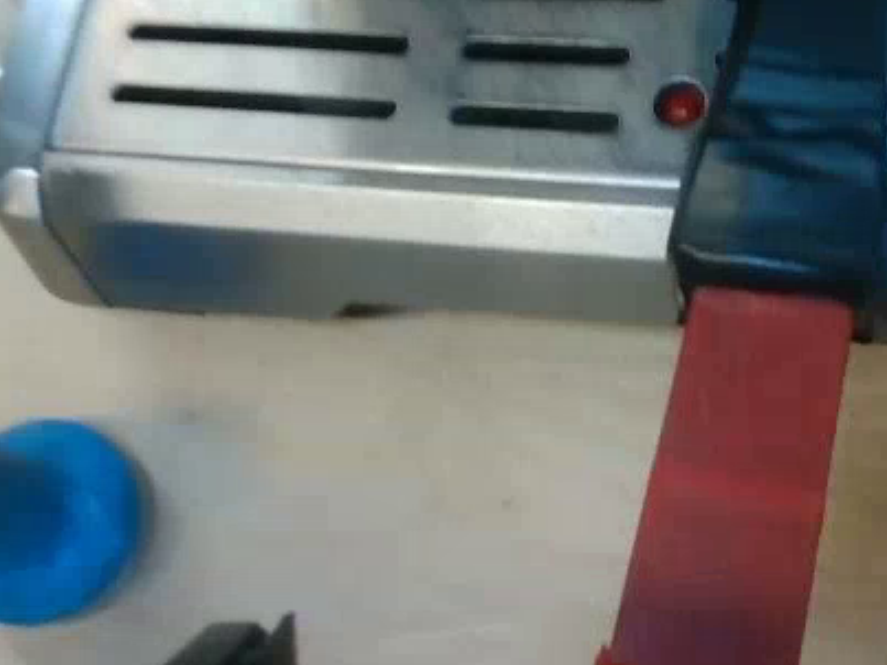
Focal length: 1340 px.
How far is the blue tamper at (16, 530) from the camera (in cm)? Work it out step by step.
Real size: about 4.7 cm
Endpoints: (11, 624), (22, 426)
Size in the image = sqrt((22 - 11)^2 + (624 - 426)^2) = 198 px
Depth = focal length * real size / size in the image = 1340 * 4.7 / 198 = 31.8 cm
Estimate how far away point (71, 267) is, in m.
0.319
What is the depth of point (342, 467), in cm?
32.9
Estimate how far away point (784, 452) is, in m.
0.151
